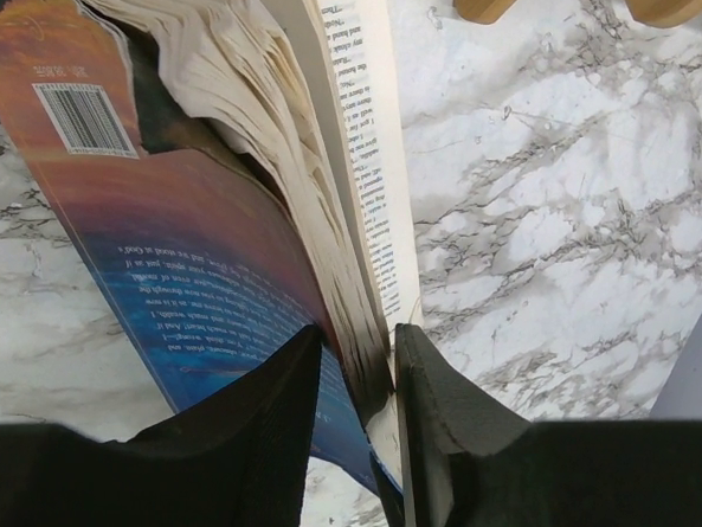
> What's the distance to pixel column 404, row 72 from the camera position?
Estimated at 25.6 cm.
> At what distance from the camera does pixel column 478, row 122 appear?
The camera is 29.6 cm from pixel column 478, row 122.
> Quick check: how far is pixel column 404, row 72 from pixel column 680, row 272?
~44.5 cm
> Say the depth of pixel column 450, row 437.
6.7 cm from the camera.
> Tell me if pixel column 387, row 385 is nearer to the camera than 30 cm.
Yes.
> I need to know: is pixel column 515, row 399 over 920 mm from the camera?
No.
